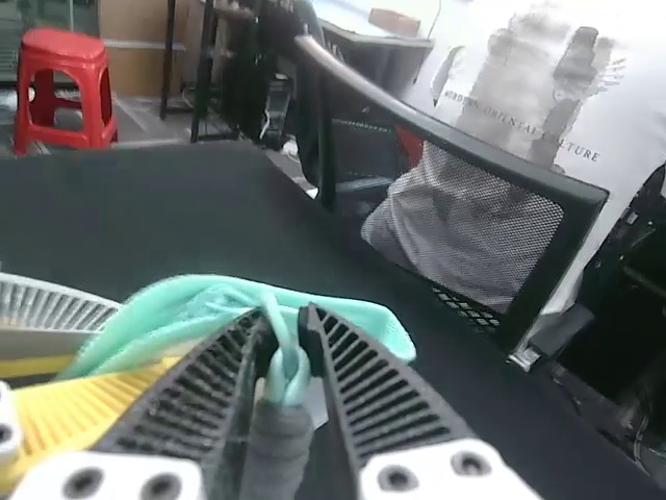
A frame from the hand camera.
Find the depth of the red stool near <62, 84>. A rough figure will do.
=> 186 cm
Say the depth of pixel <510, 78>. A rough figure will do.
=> 74 cm
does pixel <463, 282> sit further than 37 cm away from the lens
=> Yep
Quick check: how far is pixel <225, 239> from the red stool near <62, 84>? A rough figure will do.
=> 173 cm
